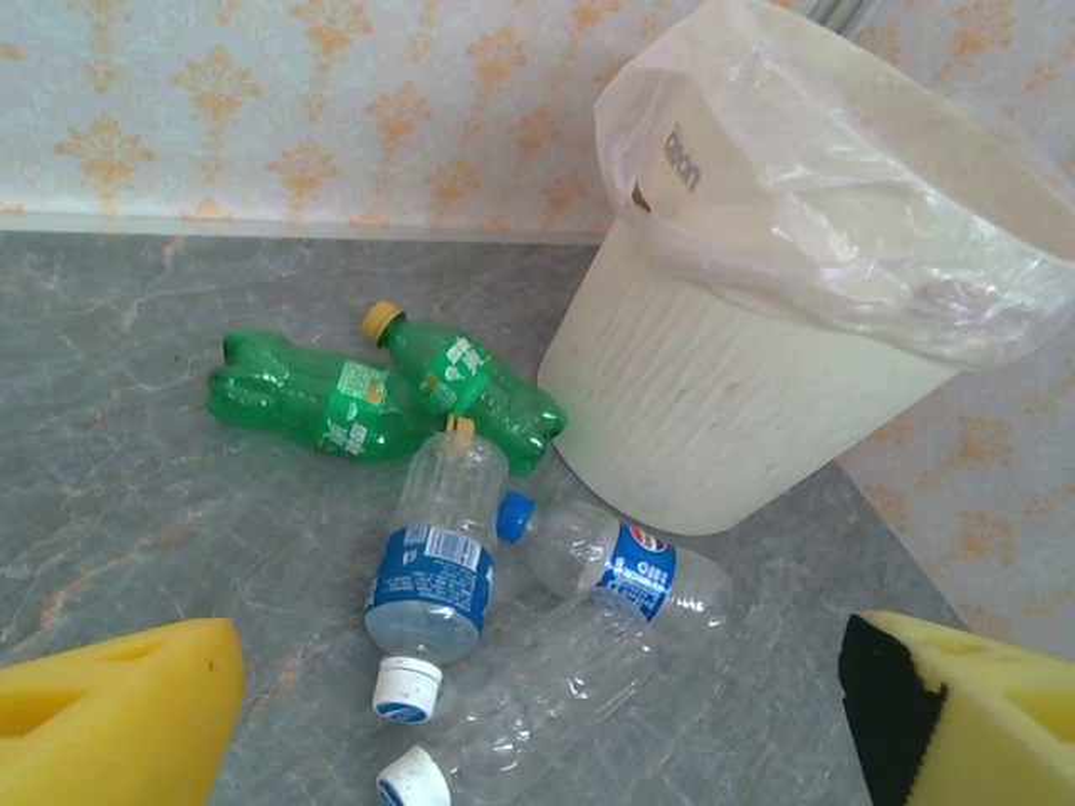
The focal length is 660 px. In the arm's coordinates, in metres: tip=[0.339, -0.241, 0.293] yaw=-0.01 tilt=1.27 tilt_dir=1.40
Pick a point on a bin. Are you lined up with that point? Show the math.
Bin: pixel (723, 387)
Spot straight below the gripper: below the image
Offset right in the image ≈ 0.179 m
Offset up in the image ≈ 0.244 m
Image right, in the arm's axes = (cos(yaw), sin(yaw)) = (cos(-0.01), sin(-0.01)) = (1.000, -0.010)
Image up, in the arm's axes = (-sin(yaw), cos(yaw)) = (0.010, 1.000)
Move = offset right · image right + offset up · image up = 0.179 · (1.000, -0.010) + 0.244 · (0.010, 1.000) = (0.181, 0.242) m
Goal = tip + move = (0.339, -0.241) + (0.181, 0.242) = (0.520, 0.001) m
Length of the move = √(0.181² + 0.242²) = 0.302 m
Lined up (within 0.02 m)? 0.302 ≥ 0.02, so no
